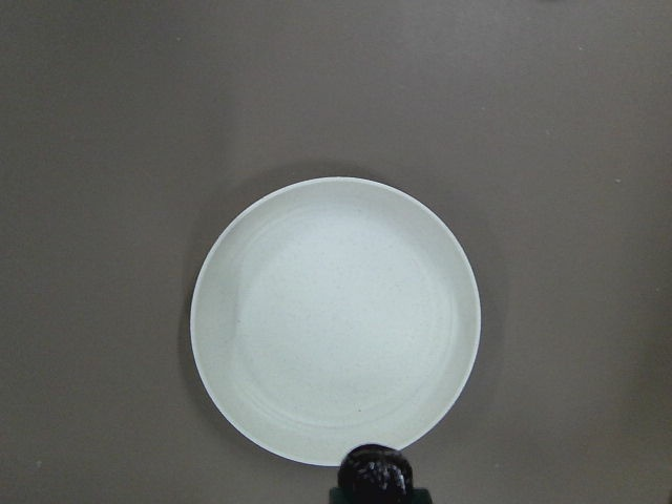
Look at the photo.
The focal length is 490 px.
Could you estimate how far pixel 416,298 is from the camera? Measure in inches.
14.0 inches
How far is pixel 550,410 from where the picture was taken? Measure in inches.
14.8 inches
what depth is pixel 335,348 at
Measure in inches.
13.9 inches
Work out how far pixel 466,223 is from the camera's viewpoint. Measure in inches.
14.3 inches
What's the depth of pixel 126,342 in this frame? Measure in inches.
13.6 inches
